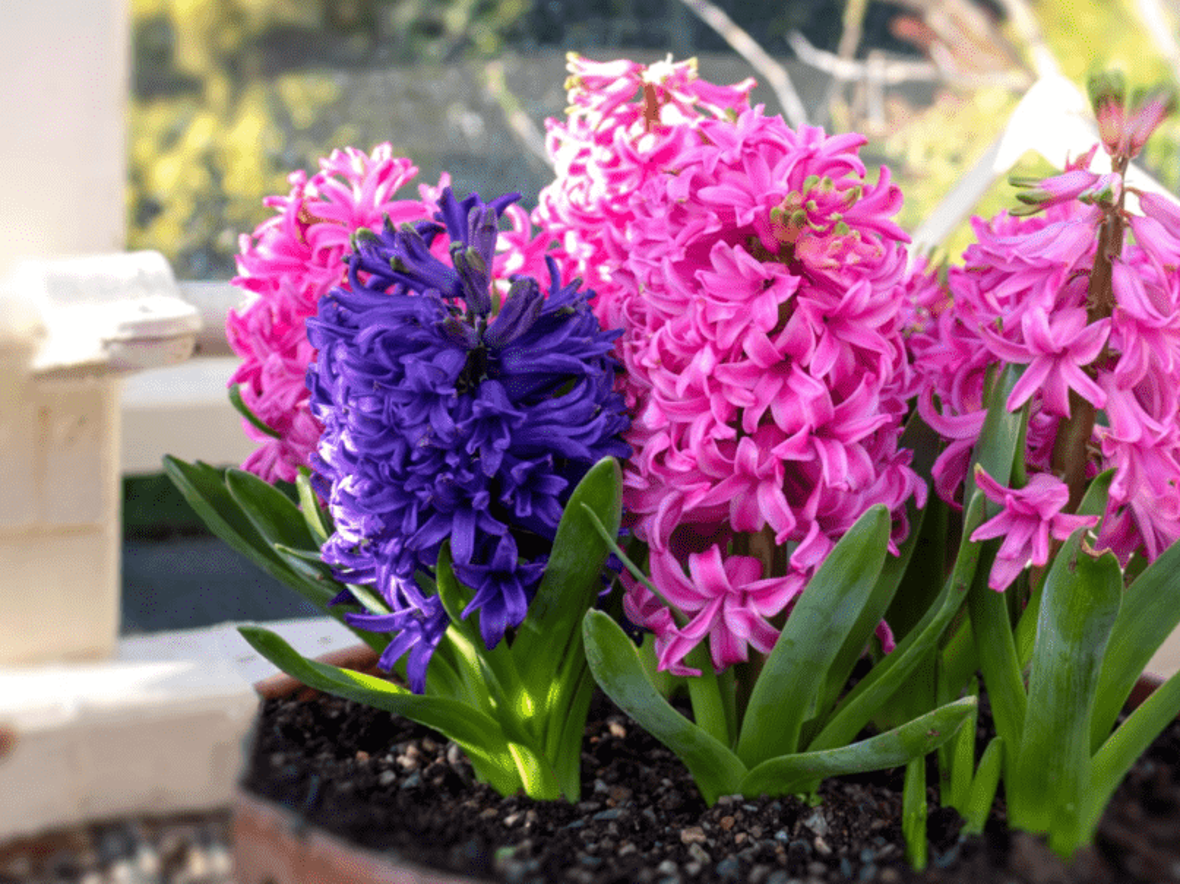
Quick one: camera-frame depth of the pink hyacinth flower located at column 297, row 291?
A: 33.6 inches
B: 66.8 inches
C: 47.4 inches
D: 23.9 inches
D
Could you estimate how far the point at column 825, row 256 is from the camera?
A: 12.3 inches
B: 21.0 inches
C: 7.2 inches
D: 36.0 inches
B
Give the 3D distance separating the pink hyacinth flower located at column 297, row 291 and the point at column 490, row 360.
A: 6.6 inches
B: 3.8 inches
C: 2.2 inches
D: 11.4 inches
B
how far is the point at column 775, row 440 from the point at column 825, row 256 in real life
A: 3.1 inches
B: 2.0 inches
B
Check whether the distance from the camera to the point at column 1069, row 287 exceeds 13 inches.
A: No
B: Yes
B
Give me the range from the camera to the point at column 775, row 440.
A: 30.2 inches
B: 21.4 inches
B
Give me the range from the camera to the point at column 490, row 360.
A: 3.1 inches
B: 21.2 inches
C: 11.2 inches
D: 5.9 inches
B
